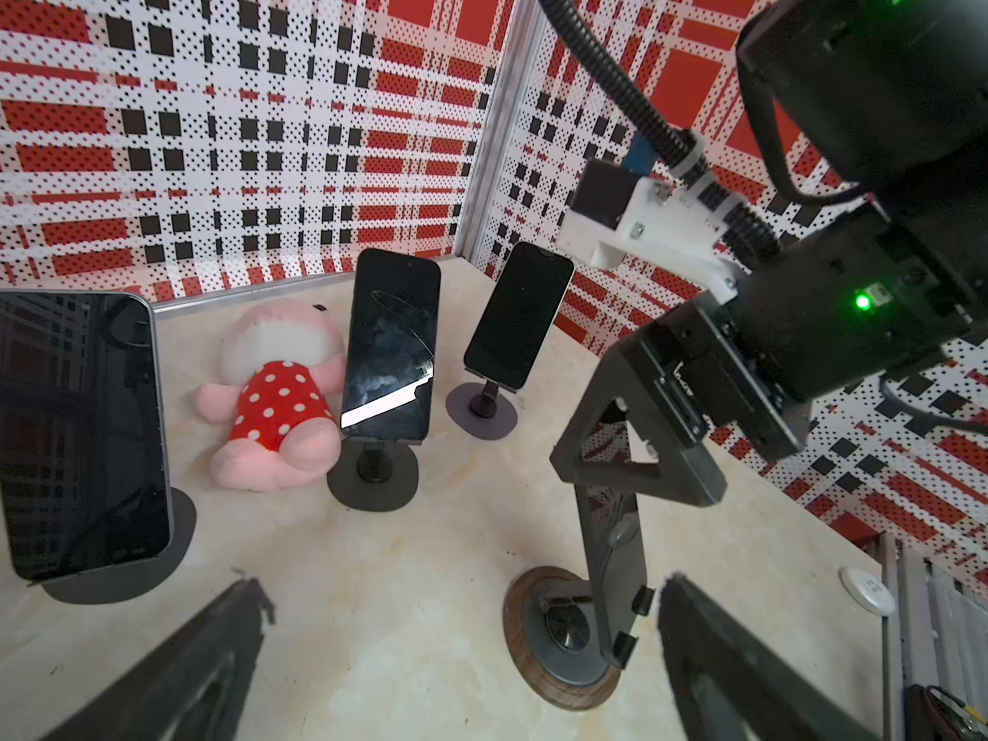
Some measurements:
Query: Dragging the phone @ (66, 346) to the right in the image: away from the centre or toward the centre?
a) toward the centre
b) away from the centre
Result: a) toward the centre
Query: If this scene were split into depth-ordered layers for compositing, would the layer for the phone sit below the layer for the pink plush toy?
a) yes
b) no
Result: b) no
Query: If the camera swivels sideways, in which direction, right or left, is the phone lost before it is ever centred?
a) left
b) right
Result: b) right
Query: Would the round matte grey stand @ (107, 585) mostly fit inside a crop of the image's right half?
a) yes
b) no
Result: b) no
